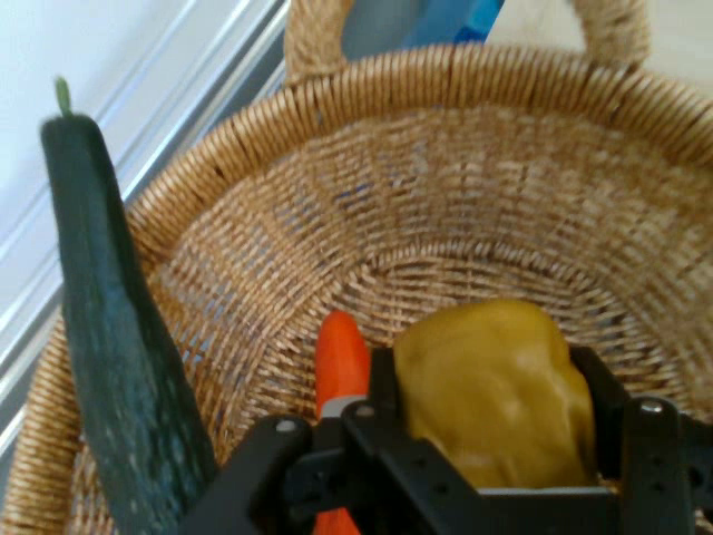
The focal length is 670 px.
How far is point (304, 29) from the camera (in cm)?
21.1
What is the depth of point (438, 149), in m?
0.245
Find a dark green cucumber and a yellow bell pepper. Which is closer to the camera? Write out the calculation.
Dark green cucumber: pixel (117, 368), depth ≈ 19.2 cm
Yellow bell pepper: pixel (495, 391), depth ≈ 14.5 cm
Comparison: 14.5 < 19.2
Closer: yellow bell pepper
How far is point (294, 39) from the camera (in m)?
0.214
